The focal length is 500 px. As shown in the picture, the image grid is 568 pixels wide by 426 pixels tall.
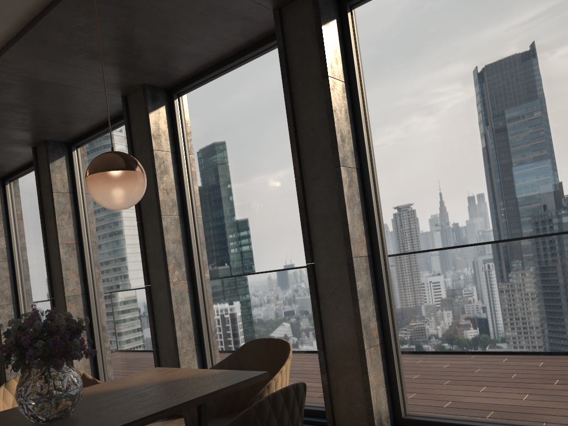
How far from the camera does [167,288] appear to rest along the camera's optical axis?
4.43 meters

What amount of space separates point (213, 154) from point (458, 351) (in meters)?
2.62

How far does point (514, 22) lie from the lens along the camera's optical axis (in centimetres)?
292

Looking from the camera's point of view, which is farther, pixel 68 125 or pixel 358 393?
pixel 68 125

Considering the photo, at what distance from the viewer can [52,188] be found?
573cm

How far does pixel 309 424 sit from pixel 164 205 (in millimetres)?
2261

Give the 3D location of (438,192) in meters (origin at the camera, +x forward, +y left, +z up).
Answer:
(3.18, -0.97, 0.12)

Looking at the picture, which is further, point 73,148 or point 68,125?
point 73,148

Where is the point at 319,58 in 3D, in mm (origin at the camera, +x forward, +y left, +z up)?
(3399, -237, 1013)

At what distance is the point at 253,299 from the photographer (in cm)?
417

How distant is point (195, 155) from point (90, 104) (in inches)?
47.7

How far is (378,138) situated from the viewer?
11.3 ft

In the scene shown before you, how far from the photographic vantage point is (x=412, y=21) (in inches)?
130

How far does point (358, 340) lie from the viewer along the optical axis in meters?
3.18

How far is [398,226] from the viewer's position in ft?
11.0

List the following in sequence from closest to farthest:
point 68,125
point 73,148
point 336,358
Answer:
point 336,358 < point 68,125 < point 73,148

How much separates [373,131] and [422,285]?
1.09m

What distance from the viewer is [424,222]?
3.23 metres

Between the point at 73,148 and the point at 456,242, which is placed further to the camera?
the point at 73,148

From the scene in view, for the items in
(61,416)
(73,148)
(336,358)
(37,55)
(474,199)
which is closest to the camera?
(61,416)

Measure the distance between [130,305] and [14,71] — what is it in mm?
2500

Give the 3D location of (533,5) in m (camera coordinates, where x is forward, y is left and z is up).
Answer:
(2.86, -1.37, 1.14)

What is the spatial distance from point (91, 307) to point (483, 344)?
444 centimetres
